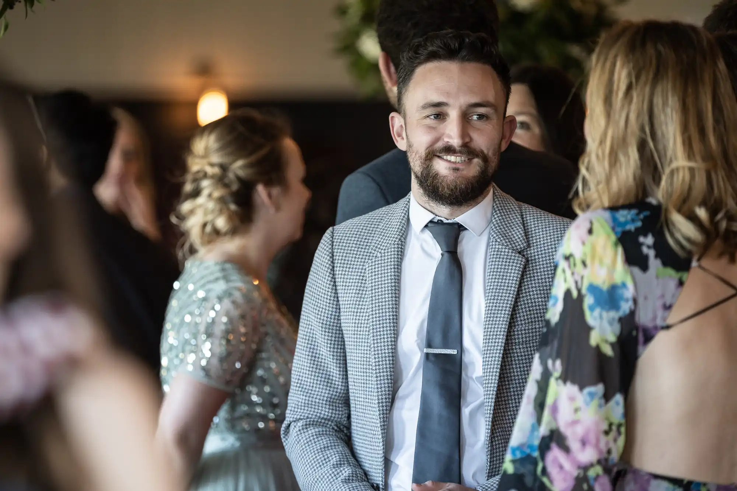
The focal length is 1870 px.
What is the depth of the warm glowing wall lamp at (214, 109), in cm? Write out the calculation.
Endpoints: (211, 88), (211, 122)
True span ≈ 12.1 cm
Span in the image = 122 - 88 = 34 px
Distance from the camera = focal length × true span / span in the image = 1870 × 12.1 / 34 = 665.5 cm
